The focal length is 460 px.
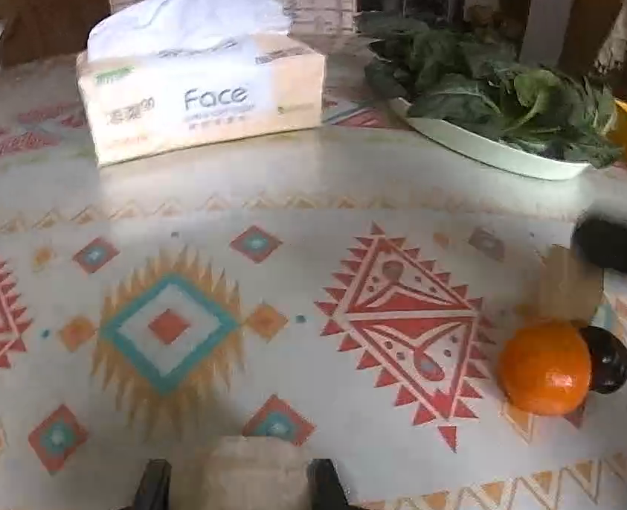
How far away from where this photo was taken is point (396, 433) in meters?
0.137

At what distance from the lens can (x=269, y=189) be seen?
233 millimetres

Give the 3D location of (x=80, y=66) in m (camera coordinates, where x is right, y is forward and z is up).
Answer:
(-0.127, 0.226, 0.116)

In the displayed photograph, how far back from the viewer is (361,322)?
0.562 feet

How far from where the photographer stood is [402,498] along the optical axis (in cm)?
12.0

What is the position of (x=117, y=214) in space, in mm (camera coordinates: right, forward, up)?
(-94, 209, 23)

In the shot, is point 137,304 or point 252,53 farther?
point 252,53

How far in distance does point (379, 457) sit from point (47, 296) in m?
0.143

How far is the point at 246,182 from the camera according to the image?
0.781 ft

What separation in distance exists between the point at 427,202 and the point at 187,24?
0.174 m

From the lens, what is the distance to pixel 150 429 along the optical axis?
0.127m

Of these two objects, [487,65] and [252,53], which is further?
[487,65]

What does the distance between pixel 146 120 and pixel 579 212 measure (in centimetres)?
26.9

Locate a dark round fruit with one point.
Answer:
(609, 359)

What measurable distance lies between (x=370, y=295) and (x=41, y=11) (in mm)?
727

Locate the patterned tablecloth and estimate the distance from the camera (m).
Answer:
(169, 224), 0.206 m

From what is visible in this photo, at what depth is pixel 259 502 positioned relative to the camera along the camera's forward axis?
0.284ft

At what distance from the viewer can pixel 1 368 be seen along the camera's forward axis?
0.136 m

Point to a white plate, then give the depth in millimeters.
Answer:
(496, 150), 271 millimeters
